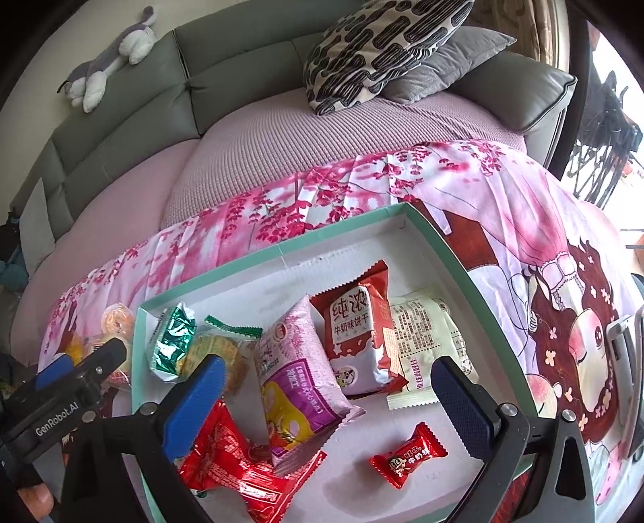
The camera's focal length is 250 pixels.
Q: Depth estimate for the red candy near (x=409, y=455), please. Measure in cm.
A: roughly 11.5 centimetres
Q: Tell me whether the spot at pixel (x=520, y=255) is closer to the camera than the spot at pixel (x=160, y=265).
A: yes
Q: Okay, the spot at pixel (x=190, y=297) versus the spot at pixel (x=484, y=353): which one's closer to the camera?
A: the spot at pixel (x=484, y=353)
Q: Given the spot at pixel (x=300, y=229) and the spot at pixel (x=394, y=431), return the one closer to the camera.
A: the spot at pixel (x=394, y=431)
